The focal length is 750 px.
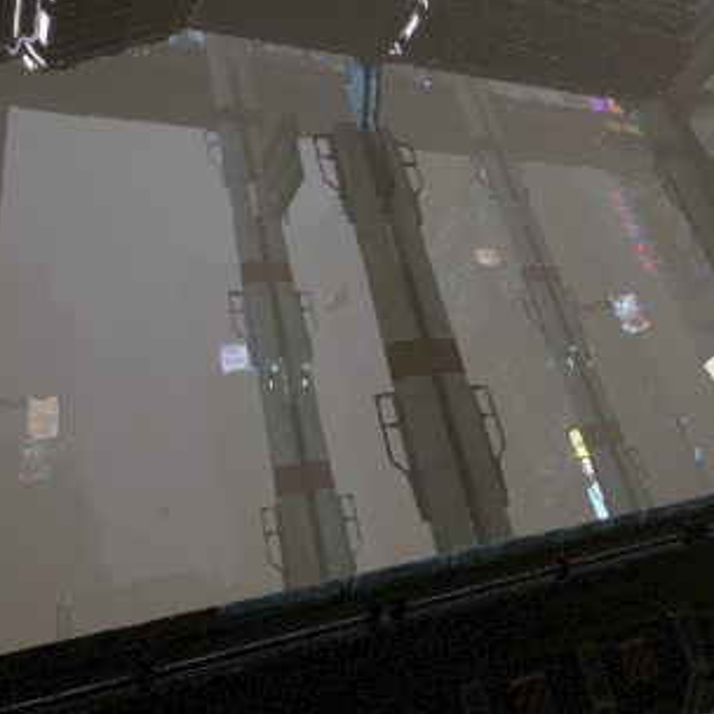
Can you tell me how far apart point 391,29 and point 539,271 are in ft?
68.0

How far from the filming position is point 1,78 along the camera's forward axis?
37243mm

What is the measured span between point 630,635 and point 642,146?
136 ft

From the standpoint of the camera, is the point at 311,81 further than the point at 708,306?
No

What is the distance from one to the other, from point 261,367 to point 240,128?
12.7m

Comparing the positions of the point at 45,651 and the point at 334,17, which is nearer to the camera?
the point at 45,651

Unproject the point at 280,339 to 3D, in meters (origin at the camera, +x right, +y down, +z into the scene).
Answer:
(-3.00, -1.01, 32.06)

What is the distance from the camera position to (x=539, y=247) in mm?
40638

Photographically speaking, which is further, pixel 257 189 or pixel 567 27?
pixel 257 189

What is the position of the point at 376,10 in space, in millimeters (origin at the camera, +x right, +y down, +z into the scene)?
(651, -11006, 22283)

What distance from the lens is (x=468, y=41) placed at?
2249 cm

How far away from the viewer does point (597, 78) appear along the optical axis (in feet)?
84.0

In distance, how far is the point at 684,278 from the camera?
59054 mm

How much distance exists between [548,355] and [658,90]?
50.4 meters

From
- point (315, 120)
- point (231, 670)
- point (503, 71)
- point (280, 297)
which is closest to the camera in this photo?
point (231, 670)

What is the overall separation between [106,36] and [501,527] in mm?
15747

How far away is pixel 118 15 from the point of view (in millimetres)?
17692

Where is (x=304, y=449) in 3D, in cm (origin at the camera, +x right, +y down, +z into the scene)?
(-184, 325, 3035)

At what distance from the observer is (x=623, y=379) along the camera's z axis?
77377mm

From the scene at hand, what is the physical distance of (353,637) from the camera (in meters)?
6.77

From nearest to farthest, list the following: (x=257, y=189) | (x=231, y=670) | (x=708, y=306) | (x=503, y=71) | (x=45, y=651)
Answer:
1. (x=45, y=651)
2. (x=231, y=670)
3. (x=503, y=71)
4. (x=257, y=189)
5. (x=708, y=306)

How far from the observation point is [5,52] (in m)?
19.4

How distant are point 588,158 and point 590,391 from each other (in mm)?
25285
